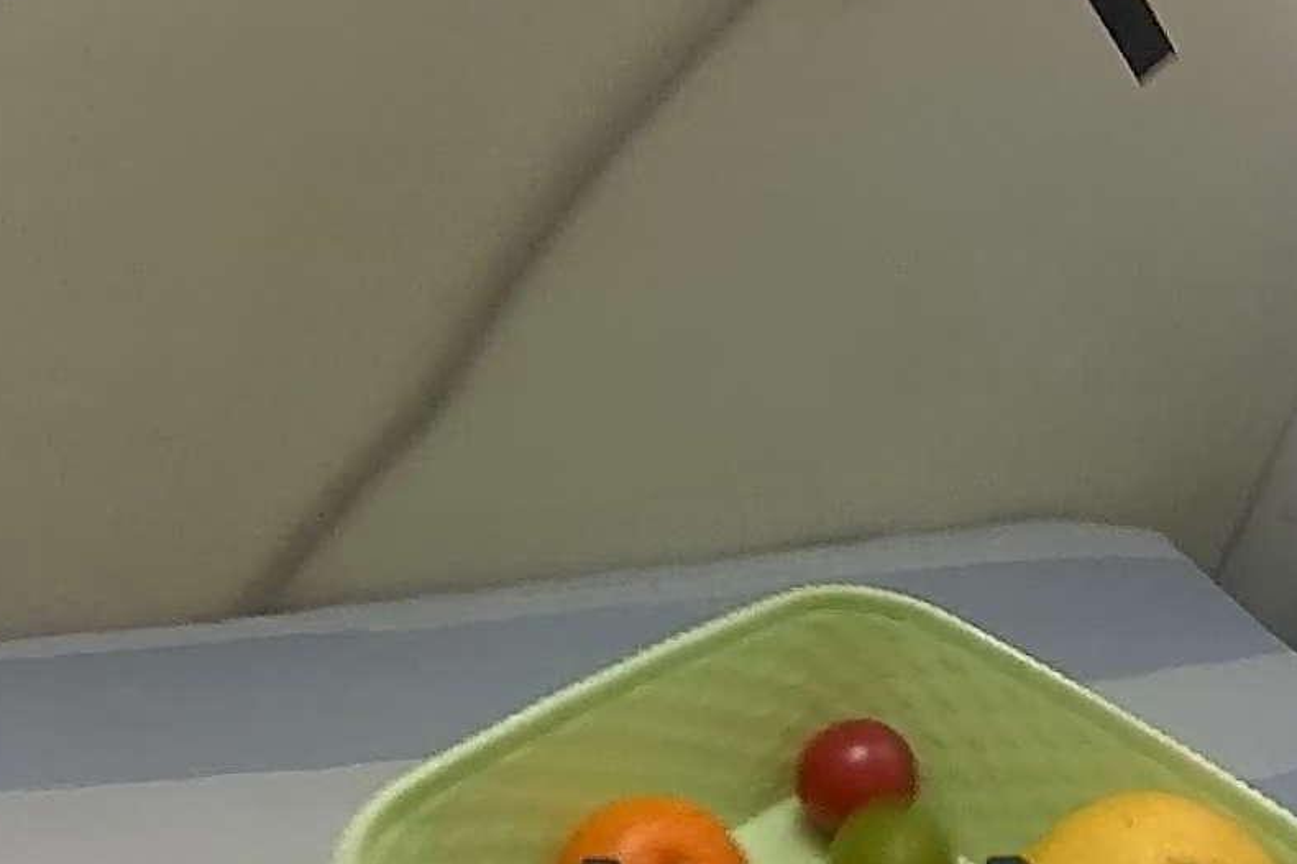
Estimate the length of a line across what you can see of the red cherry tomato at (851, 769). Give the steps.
Actual span ~ 3.0 cm
Edges: (796, 792), (910, 746)
Span in the image = sqrt((910 - 796)**2 + (792 - 746)**2) = 123 px
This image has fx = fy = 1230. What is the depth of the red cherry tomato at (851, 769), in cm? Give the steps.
Distance from the camera = focal length * actual span / span in the image = 1230 * 3.0 / 123 = 30.0 cm
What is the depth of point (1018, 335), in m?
0.422
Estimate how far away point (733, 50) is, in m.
0.311
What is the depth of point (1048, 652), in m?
0.407
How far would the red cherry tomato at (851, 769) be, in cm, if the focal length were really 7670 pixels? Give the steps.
Distance from the camera = focal length * actual span / span in the image = 7670 * 3.0 / 123 = 187.1 cm
